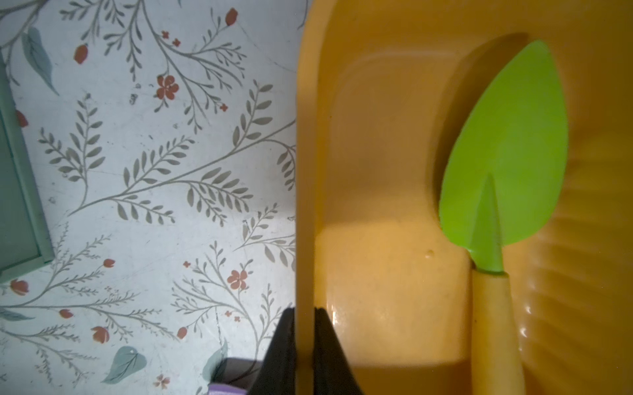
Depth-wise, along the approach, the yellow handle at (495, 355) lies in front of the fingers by 0.015 metres.
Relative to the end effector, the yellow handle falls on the right.
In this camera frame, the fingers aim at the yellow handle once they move down.
